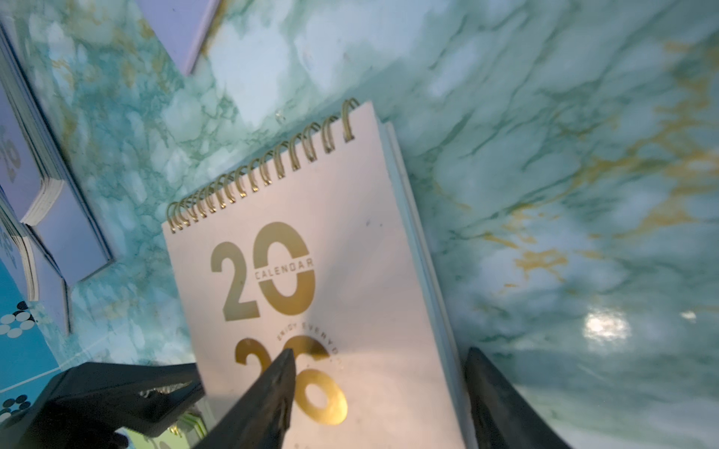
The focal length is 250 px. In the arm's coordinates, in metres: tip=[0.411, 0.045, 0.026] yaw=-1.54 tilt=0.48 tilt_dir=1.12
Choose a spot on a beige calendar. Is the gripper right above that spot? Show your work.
Beige calendar: pixel (303, 268)
Spot straight below the gripper: (378, 357)
Error right in the picture ≈ -0.035 m
Error up in the picture ≈ 0.028 m
Picture right, in the arm's axes = (cos(yaw), sin(yaw)) = (cos(-1.54), sin(-1.54)) = (0.031, -1.000)
Picture up, in the arm's axes = (-sin(yaw), cos(yaw)) = (1.000, 0.031)
Move = error right * picture right + error up * picture up = -0.035 * (0.031, -1.000) + 0.028 * (1.000, 0.031) = (0.027, 0.036) m
New position = tip + move = (0.411, 0.045) + (0.027, 0.036) = (0.438, 0.081) m
Distance to move = sqrt(0.027^2 + 0.036^2) = 0.045 m
Lined up (within 0.02 m)? 0.045 >= 0.02, so no
